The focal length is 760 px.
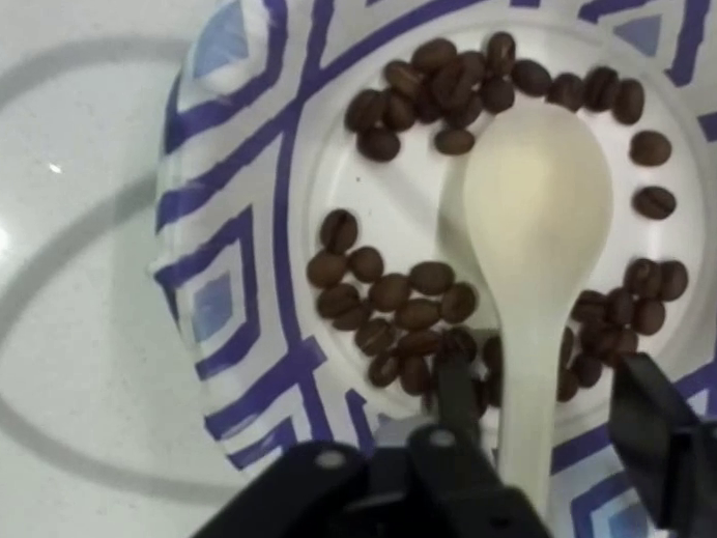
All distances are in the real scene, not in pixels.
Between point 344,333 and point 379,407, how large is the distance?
0.069 feet

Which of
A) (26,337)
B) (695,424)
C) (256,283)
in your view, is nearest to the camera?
(695,424)

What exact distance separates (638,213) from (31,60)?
0.146 meters

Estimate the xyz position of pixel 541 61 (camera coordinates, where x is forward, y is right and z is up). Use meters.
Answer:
(0.176, 0.042, 0.048)

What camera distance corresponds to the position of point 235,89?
0.469 feet

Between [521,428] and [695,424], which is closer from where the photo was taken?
[695,424]

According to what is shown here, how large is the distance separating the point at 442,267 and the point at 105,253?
0.080 metres

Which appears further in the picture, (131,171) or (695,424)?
(131,171)

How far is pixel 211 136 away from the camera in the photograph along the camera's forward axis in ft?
0.470

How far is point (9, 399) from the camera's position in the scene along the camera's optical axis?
0.187 meters

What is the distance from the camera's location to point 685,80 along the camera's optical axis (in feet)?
0.551

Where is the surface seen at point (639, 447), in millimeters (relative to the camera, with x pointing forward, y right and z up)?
(143, 55, -35)

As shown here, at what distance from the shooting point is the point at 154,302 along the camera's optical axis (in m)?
0.186

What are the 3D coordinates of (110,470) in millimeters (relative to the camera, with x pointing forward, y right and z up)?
(191, -61, -50)

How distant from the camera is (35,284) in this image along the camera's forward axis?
0.604 ft

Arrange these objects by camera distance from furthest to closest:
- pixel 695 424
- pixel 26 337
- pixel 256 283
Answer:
pixel 26 337 → pixel 256 283 → pixel 695 424

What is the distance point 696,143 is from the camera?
177 mm

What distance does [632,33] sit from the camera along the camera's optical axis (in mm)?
165

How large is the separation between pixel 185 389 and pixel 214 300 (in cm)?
4.7

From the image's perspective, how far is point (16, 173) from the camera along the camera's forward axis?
18.1 cm

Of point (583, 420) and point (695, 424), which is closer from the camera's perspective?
point (695, 424)

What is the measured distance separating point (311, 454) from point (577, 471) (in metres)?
0.087

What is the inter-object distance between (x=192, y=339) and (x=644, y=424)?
3.48 inches
